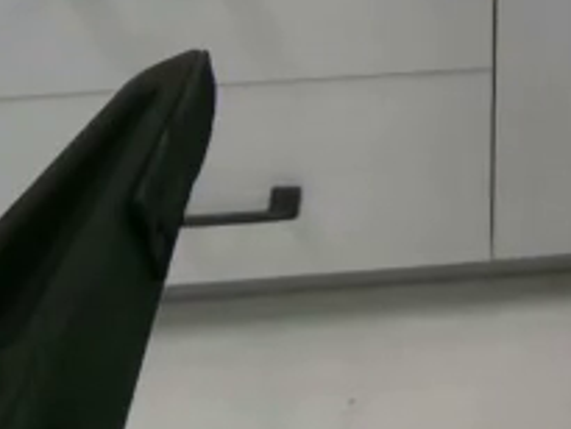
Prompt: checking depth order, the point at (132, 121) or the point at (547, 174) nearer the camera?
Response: point at (132, 121)

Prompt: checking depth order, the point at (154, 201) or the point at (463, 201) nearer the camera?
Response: point at (154, 201)

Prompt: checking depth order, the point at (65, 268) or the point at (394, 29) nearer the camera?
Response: point at (65, 268)

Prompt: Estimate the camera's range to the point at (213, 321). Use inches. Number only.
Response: 32.8

